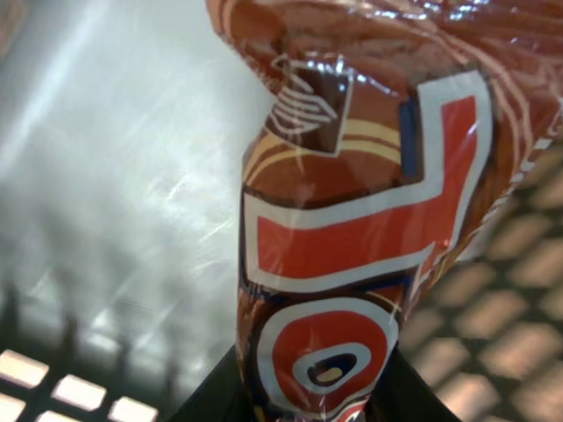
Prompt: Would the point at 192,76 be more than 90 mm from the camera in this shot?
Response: yes

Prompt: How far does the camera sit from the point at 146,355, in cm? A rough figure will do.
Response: about 26 cm

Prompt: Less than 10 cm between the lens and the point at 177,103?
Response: no

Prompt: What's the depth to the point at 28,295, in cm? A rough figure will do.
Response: about 23 cm

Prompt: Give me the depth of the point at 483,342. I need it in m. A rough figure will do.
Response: about 0.17 m

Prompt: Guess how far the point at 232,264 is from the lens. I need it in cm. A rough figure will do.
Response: about 23 cm

